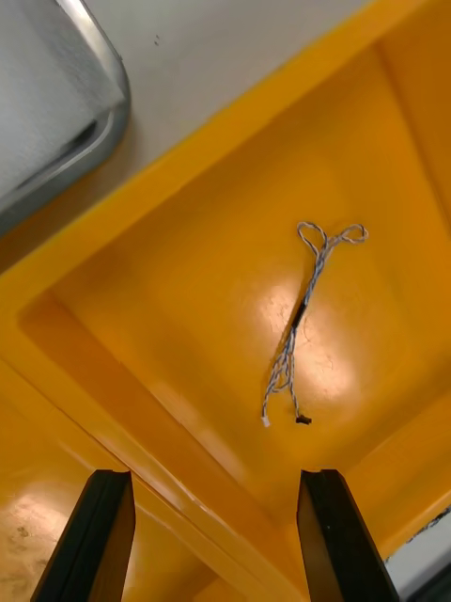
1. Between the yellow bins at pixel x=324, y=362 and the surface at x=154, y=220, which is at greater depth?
The yellow bins at pixel x=324, y=362
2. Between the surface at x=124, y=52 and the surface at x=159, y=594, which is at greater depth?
The surface at x=159, y=594
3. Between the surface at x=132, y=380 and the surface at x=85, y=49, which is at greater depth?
The surface at x=132, y=380
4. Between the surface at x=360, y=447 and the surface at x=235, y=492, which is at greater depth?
The surface at x=360, y=447
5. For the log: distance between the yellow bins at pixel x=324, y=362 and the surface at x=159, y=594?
Roughly 253 millimetres
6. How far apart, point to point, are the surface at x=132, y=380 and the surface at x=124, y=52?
Roughly 201 millimetres
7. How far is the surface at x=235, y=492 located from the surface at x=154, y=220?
Roughly 216 millimetres
